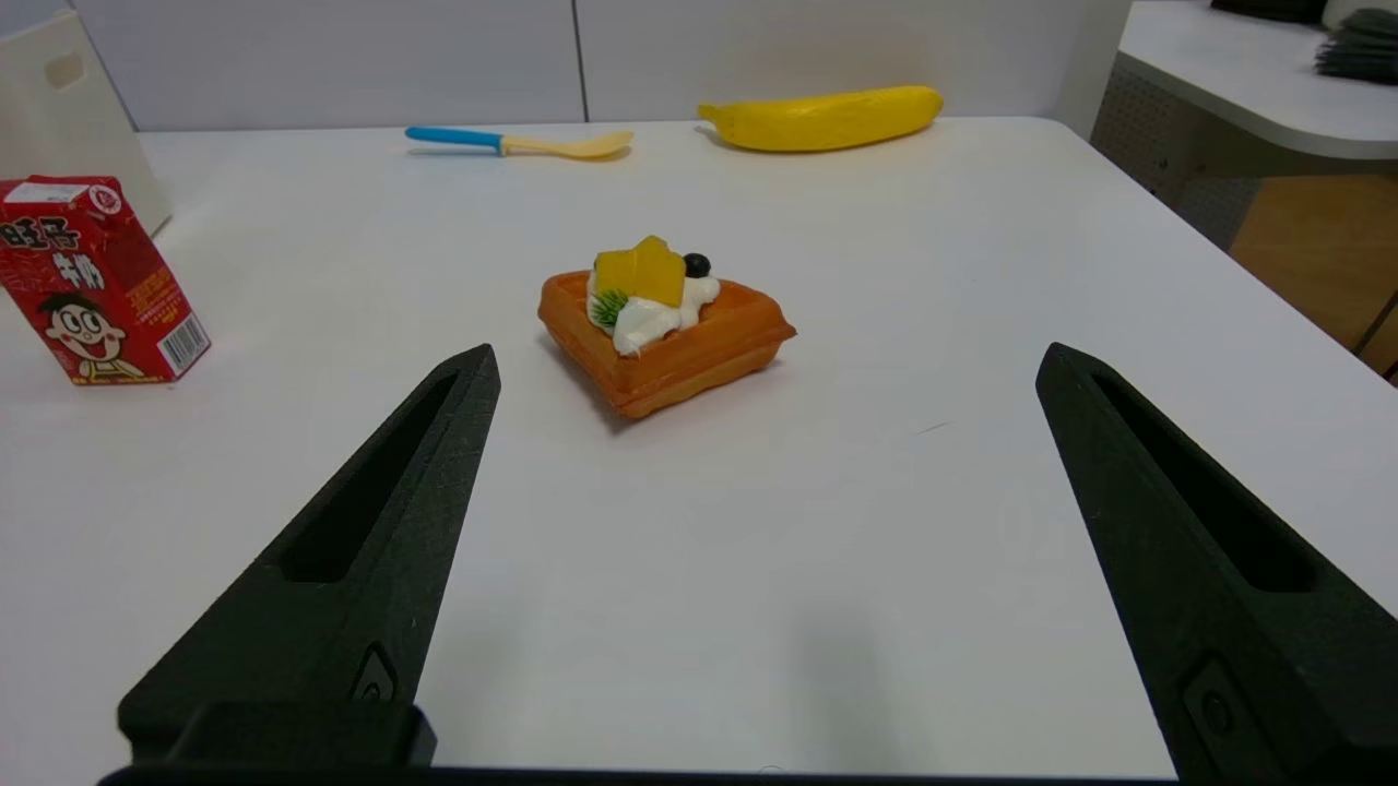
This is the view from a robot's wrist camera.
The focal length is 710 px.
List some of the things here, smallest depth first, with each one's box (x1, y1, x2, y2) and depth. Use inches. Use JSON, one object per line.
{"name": "red milk carton", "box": [0, 176, 210, 384], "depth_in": 11.0}
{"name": "white plastic board", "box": [0, 10, 169, 234], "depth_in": 15.0}
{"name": "yellow banana", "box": [698, 85, 944, 152], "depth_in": 20.7}
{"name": "blue and yellow spoon", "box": [405, 127, 633, 159], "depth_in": 21.2}

